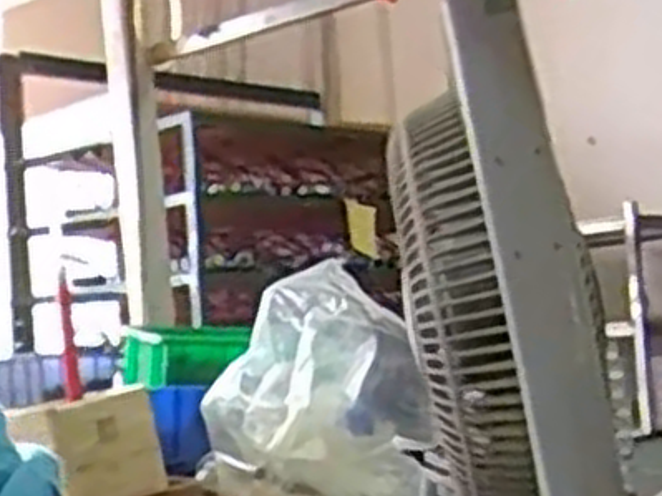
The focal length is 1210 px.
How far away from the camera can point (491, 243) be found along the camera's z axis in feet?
2.494

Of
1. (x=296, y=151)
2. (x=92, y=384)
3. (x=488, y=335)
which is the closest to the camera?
(x=488, y=335)

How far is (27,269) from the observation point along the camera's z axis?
2440 mm

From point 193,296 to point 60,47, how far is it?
27.23 inches

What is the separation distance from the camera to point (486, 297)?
760 millimetres

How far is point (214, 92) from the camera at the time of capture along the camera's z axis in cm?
279.5

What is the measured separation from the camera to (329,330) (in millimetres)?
1129

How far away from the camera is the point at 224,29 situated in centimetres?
139.7

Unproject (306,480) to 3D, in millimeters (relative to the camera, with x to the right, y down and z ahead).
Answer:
(-22, 205, 1064)

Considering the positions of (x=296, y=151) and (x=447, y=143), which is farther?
(x=296, y=151)

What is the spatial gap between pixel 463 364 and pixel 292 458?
0.304 meters

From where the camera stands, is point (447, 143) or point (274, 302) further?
point (274, 302)

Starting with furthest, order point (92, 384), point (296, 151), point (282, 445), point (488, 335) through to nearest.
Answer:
point (296, 151) → point (92, 384) → point (282, 445) → point (488, 335)

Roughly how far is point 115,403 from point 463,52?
1.626 ft

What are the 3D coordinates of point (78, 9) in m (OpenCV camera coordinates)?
(-0.492, -0.466, 2.397)

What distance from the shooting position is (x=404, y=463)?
1.140 m

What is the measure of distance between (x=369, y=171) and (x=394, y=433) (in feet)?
4.225

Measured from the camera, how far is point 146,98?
154.9cm

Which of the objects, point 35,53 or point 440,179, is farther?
point 35,53

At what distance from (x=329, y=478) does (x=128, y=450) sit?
183mm

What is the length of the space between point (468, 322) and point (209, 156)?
5.274 ft

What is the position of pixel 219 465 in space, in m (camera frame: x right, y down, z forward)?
(-0.102, 0.200, 1.111)

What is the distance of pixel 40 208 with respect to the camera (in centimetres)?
239.6
